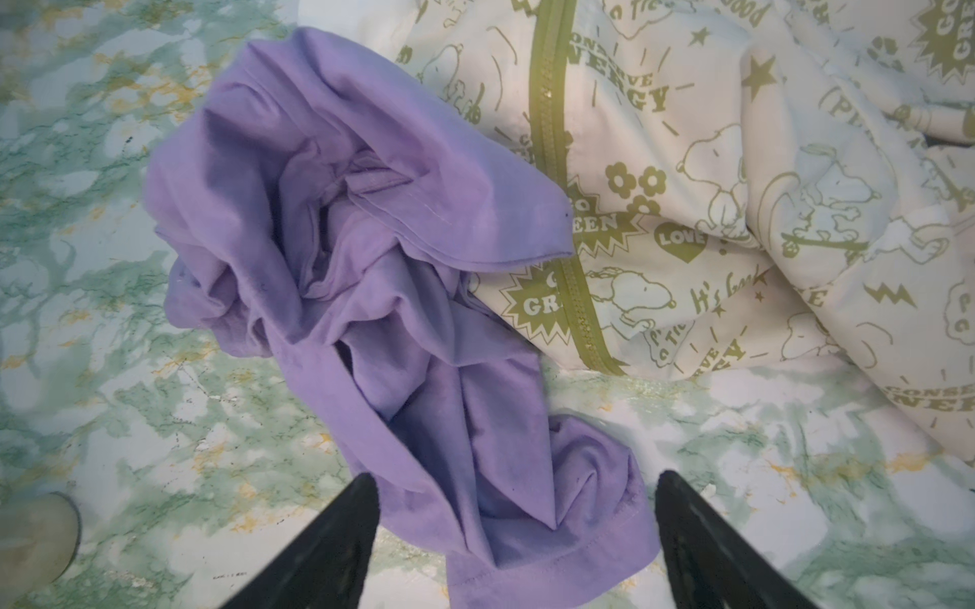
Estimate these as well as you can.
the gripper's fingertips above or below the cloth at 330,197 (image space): below
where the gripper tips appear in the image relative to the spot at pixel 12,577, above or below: above
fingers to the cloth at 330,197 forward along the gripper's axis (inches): 6
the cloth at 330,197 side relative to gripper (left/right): left
